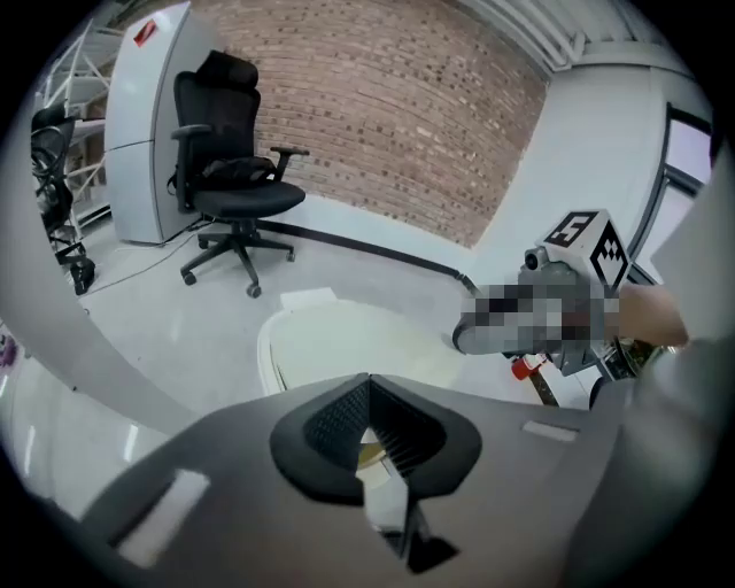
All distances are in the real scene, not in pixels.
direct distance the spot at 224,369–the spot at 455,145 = 194.7 centimetres
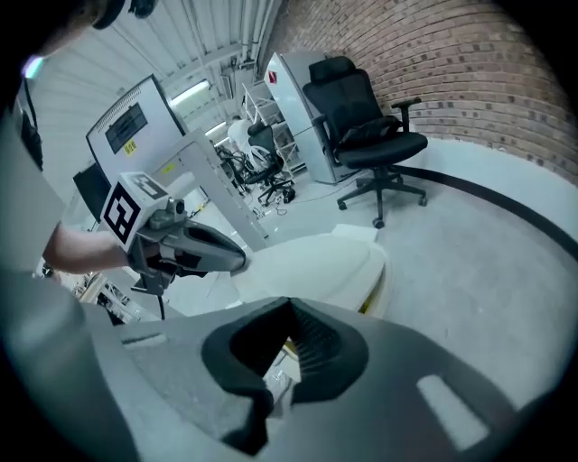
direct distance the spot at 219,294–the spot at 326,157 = 160.1 centimetres
